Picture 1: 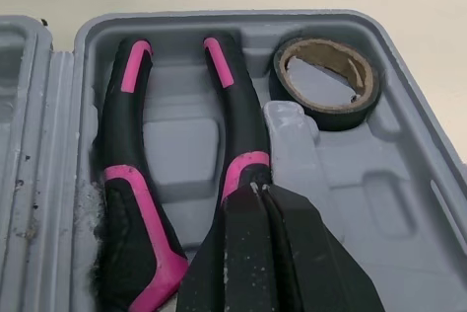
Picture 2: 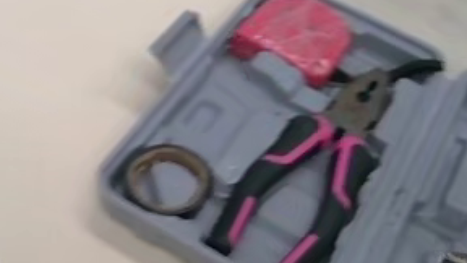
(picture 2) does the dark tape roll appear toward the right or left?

Left.

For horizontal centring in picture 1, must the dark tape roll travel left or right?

Left.

